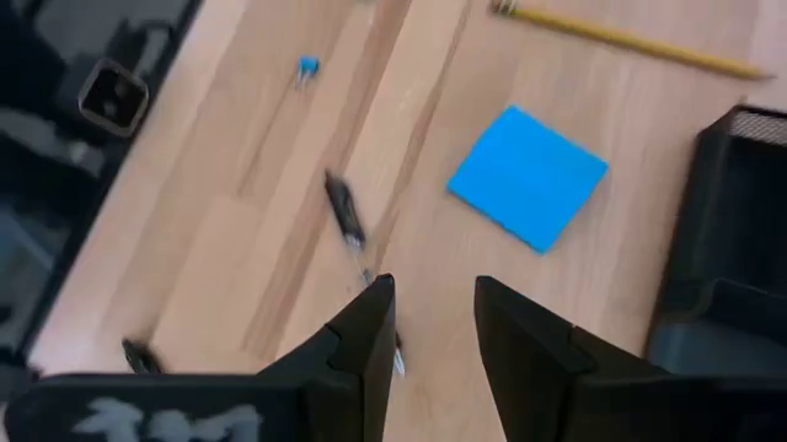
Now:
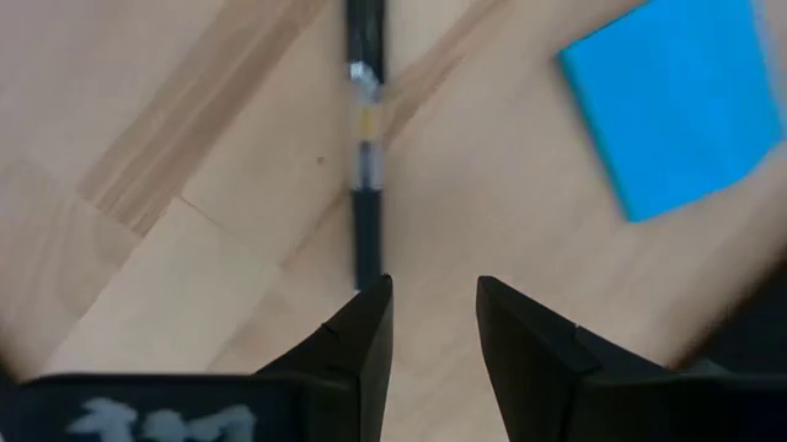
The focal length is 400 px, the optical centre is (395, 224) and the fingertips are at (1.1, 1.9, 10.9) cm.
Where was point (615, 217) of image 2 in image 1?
[531, 255]
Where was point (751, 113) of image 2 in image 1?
[572, 166]
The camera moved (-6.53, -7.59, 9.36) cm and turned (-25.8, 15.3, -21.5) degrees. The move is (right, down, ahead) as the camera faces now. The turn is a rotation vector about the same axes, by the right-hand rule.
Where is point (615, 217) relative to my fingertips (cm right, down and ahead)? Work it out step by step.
Match in image 1: (531, 255)
Lens distortion: small
With the camera's turn undone = (531, 255) rotated by (25.8, -15.3, 21.5) degrees = (437, 103)
Disparity in x = 437 - 615 = -178 px
Pixels from centre = 437 - 395 = 42 px
Depth = (focal length × move right - pixels from centre × move ahead) / disparity = (400 × (-6.53) - 42 × 9.36) / (-178) = (-2612 - 393.12) / (-178) = -3005.12 / (-178) = 16.9 cm
Right of the camera = (x - centre x) × depth / focal length = (615 - 395) × 16.9 / 400 = 9.3 cm
Down from the camera = (y - centre y) × depth / focal length = (217 - 224) × 16.9 / 400 = -0.3 cm
From the fingertips = (right, down, depth) - fingertips = (9.3, -0.3, 16.9) - (1.1, 1.9, 10.9) = (8.2, -2.2, 6.0) cm
If I closed now, would that point be between the fingertips? no
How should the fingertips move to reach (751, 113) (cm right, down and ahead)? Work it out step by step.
Match in image 1: (572, 166)
Lens distortion: small
With the camera's turn undone = (572, 166) rotated by (25.8, -15.3, 21.5) degrees = (515, 32)
Disparity in x = 515 - 751 = -236 px
Pixels from centre = 515 - 395 = 120 px
Depth = (focal length × move right - pixels from centre × move ahead) / disparity = (400 × (-6.53) - 120 × 9.36) / (-236) = (-2612 - 1123.2) / (-236) = -3735.2 / (-236) = 15.8 cm
Right of the camera ≈ 14.3 cm
Down from the camera ≈ -4.4 cm
From the fingertips = (right, down, depth) - fingertips = (14.3, -4.4, 15.8) - (1.1, 1.9, 10.9) = (13.2, -6.3, 4.9) cm
If I closed now, would that point be between the fingertips? no
